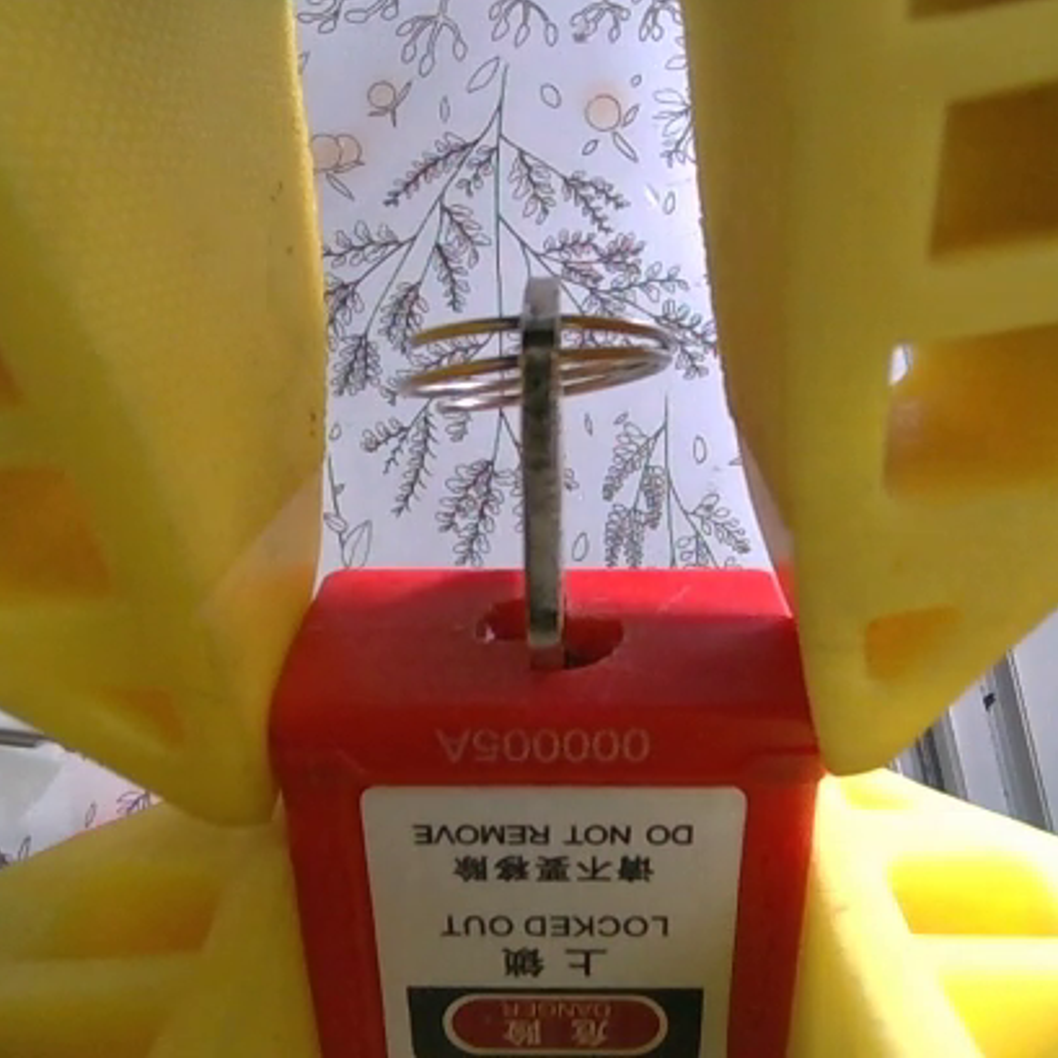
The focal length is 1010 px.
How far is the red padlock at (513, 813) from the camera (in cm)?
6.9
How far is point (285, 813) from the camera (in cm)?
6.9
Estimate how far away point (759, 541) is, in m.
0.241
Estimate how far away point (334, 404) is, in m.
0.242
